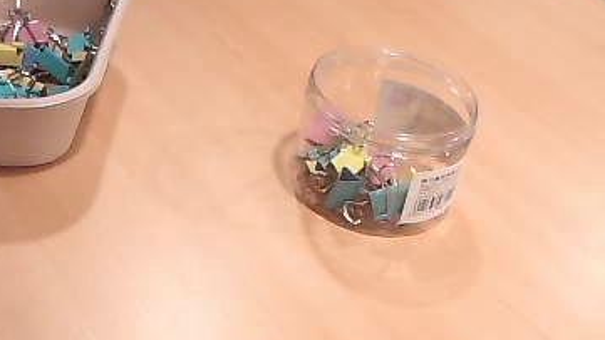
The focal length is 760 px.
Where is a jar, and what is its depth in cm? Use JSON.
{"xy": [387, 121], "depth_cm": 45.2}
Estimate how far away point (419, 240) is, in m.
0.441
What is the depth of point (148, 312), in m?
0.357
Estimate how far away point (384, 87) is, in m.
0.458
